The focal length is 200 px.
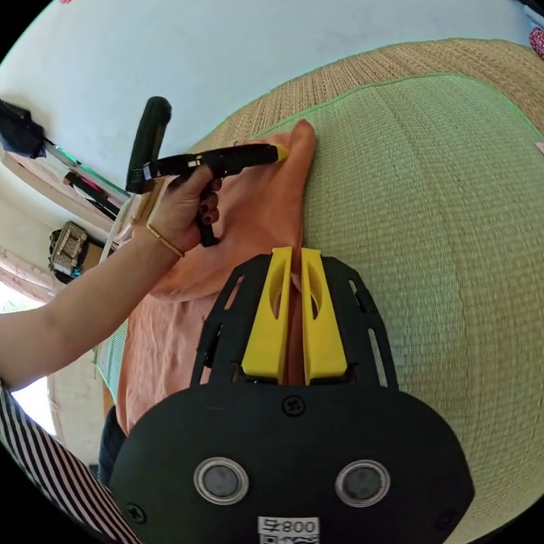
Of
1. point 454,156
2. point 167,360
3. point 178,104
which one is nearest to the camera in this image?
point 454,156

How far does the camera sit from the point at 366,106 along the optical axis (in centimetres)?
21.6

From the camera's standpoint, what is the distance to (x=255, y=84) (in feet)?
1.45

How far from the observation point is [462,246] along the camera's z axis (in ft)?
0.37

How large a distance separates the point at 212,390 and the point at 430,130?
31.0 centimetres

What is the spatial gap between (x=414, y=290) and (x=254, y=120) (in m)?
0.54

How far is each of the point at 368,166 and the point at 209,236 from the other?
8.76 inches

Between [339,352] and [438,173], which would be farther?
[438,173]

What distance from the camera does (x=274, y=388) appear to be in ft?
0.17

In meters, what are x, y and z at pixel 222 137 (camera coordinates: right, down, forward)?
(-0.168, -0.412, 0.517)

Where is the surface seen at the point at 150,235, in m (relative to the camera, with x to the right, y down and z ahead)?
(-0.147, -0.040, 0.209)

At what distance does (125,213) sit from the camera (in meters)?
0.91

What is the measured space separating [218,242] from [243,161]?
11.7 cm

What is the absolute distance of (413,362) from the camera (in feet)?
0.39

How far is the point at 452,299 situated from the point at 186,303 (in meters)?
0.36

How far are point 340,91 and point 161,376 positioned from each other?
66.1cm

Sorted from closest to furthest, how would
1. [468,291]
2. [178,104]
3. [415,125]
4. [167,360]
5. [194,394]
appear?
[194,394] → [468,291] → [415,125] → [167,360] → [178,104]

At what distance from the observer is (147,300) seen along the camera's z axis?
1.461ft

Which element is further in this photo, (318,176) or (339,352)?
(318,176)

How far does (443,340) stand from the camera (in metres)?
0.11

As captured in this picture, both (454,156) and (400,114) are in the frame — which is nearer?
(454,156)

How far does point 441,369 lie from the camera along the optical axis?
0.10 meters

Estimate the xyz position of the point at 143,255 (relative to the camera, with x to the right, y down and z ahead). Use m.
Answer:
(-0.153, -0.016, 0.206)
